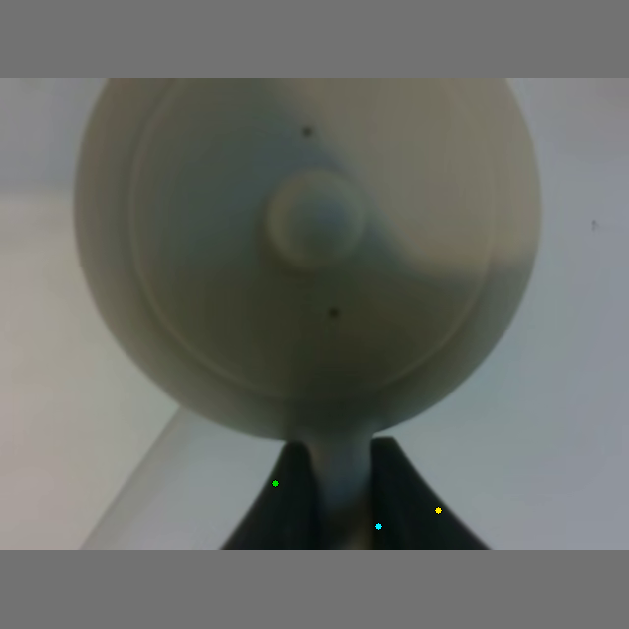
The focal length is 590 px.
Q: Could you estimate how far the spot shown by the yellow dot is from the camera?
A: 89 millimeters
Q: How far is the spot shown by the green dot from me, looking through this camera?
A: 99 millimeters
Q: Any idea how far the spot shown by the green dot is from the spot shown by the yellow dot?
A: 27 millimeters
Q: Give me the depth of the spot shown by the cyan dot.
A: 101 millimeters
